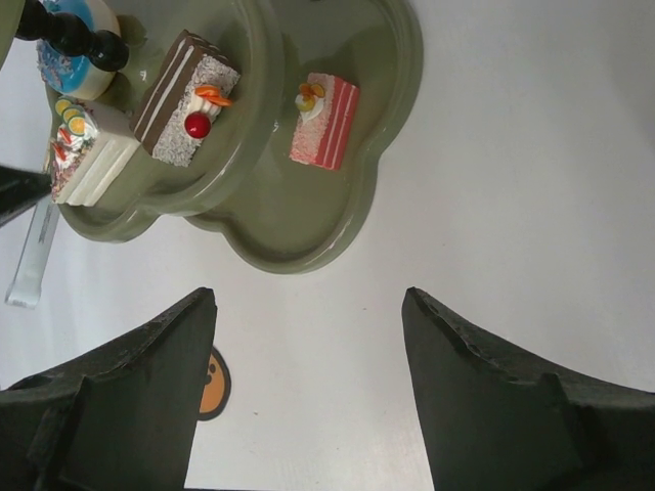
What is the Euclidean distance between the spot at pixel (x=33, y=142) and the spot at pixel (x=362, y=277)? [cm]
It comes to 59 centimetres.
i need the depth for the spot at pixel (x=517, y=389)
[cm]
Roughly 7 centimetres.
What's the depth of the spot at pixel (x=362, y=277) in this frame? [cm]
The spot at pixel (x=362, y=277) sits about 34 centimetres away.
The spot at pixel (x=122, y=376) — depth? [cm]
Approximately 8 centimetres.
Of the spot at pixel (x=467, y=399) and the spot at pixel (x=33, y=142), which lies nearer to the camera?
The spot at pixel (x=467, y=399) is in front.
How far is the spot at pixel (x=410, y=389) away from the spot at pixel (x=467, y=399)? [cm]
Approximately 24 centimetres.
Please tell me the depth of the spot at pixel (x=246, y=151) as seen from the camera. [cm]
It's roughly 22 centimetres from the lens.
